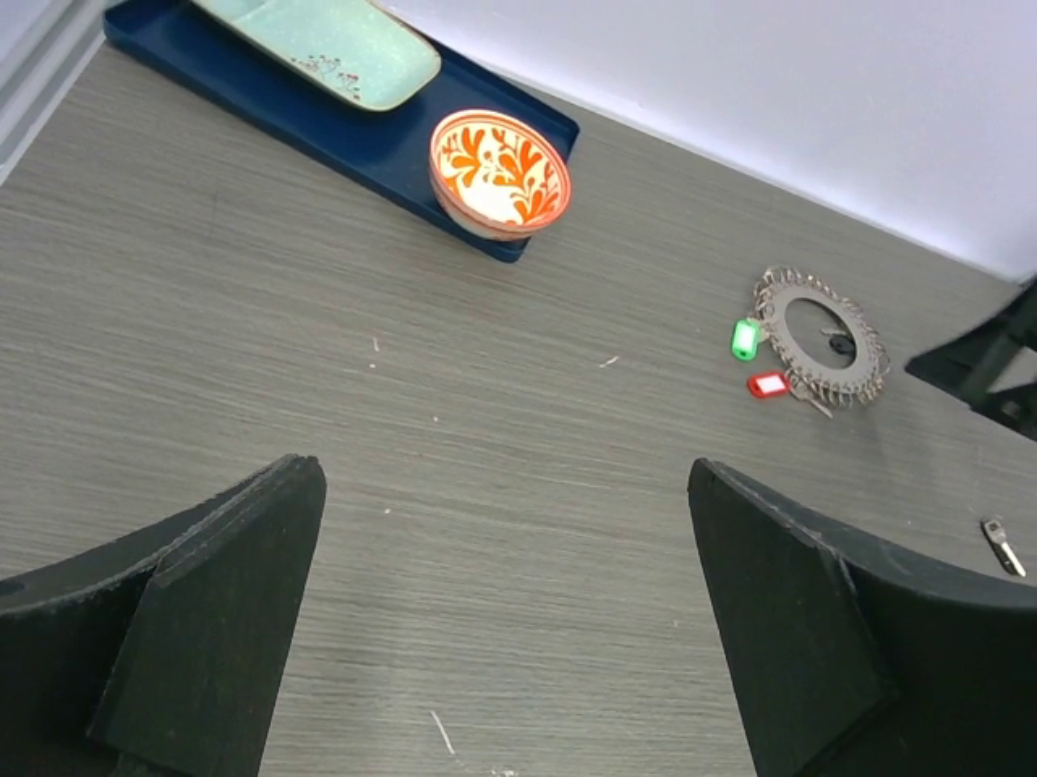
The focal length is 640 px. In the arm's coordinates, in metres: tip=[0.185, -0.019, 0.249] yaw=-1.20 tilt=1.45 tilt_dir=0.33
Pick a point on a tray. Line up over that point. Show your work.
Tray: pixel (379, 149)
Spot straight below the gripper: (346, 647)
Gap right in the image ≈ -0.028 m, ignoring height (the point only appears right of the landing spot because of the viewpoint)
Gap up in the image ≈ 0.383 m
Image right, in the arm's axes = (cos(yaw), sin(yaw)) = (cos(-1.20), sin(-1.20)) = (0.362, -0.932)
Image up, in the arm's axes = (-sin(yaw), cos(yaw)) = (0.932, 0.362)
Move = gap right × image right + gap up × image up = -0.028 × (0.362, -0.932) + 0.383 × (0.932, 0.362) = (0.347, 0.165) m
Target = tip + move = (0.185, -0.019) + (0.347, 0.165) = (0.532, 0.146) m
Distance to move = √(0.347² + 0.165²) = 0.384 m
Already lined up (within 0.02 m)? 0.384 ≥ 0.02, so no
